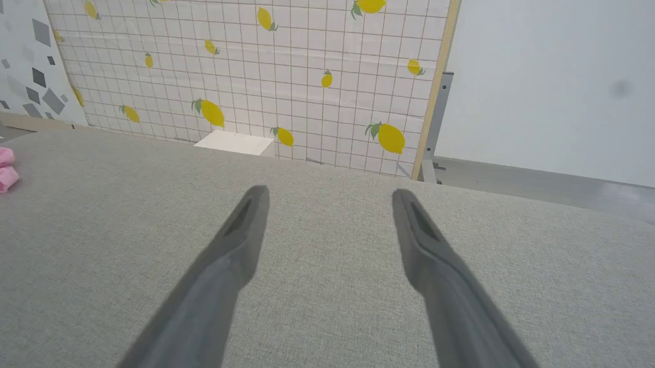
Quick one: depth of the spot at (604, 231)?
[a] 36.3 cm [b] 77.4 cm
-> [a] 36.3 cm
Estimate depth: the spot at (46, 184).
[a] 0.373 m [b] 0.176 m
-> [a] 0.373 m
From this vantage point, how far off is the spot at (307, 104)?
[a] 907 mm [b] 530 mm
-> [a] 907 mm
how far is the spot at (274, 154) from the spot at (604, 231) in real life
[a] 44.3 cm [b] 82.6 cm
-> [b] 82.6 cm
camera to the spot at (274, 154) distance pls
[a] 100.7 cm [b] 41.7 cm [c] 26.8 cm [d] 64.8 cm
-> [a] 100.7 cm
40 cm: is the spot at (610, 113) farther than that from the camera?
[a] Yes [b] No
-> [a] Yes
